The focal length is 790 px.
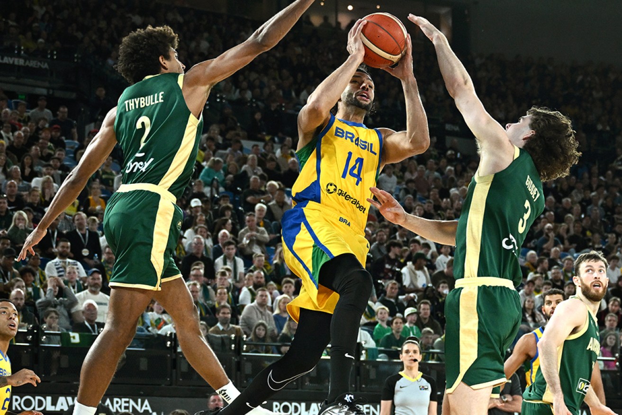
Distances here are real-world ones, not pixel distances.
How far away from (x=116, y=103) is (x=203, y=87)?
1283 cm

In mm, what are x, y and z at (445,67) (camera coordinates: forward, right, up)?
(4559, 770, 801)

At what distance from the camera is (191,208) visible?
1285 cm

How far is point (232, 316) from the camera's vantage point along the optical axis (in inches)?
438

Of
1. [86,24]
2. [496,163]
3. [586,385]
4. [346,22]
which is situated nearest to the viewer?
[496,163]

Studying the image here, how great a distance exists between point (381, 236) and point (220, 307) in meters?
4.19

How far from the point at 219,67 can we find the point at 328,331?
1.72 m

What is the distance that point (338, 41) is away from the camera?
75.9 ft

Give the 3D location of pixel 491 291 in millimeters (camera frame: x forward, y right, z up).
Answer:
(4309, 979, -454)

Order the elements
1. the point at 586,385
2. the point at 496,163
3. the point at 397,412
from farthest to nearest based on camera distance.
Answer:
1. the point at 397,412
2. the point at 586,385
3. the point at 496,163

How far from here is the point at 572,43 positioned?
2584cm

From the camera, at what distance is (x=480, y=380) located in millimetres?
4191

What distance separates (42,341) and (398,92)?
15.0 meters

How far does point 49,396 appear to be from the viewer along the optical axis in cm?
888

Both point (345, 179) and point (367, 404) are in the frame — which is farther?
point (367, 404)

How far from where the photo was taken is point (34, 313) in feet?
32.0

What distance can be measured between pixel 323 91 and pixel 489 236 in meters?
1.33

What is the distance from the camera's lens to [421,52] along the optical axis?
24250 millimetres

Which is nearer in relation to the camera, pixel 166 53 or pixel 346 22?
pixel 166 53

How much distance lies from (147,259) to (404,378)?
5.34 m

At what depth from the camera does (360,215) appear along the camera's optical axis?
5.10 m

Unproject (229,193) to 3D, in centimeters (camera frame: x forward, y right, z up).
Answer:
(1441, -149, 25)

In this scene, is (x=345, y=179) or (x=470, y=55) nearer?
(x=345, y=179)
